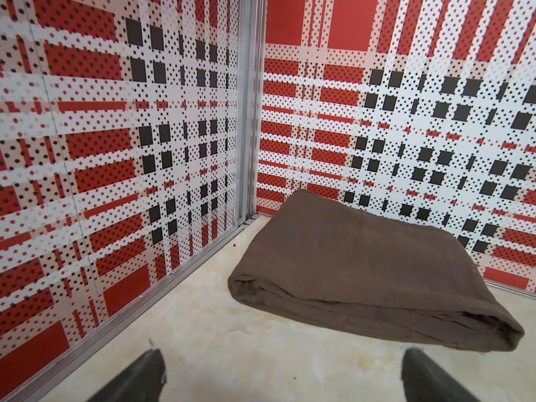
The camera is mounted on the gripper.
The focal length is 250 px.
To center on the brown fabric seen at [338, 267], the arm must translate right.
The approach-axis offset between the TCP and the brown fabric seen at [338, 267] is 21 cm.
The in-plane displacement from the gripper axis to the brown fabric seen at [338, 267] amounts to 8 cm to the right and 12 cm down.
